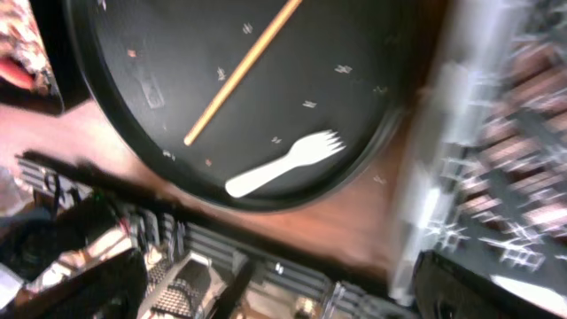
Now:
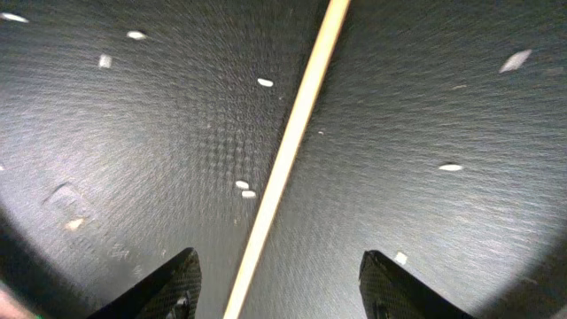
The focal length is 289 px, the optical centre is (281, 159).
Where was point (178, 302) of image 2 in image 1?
on the gripper
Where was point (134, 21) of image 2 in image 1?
out of view
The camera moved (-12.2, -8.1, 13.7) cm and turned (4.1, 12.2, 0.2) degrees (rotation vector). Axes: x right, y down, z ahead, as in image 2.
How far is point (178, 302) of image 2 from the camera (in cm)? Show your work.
Match in image 1: it moves with the camera, so can't triangulate
Depth by eye ≈ 7.6 cm
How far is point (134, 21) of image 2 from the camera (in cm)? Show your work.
Match in image 1: out of view, so can't triangulate
Depth by eye ≈ 12.9 cm
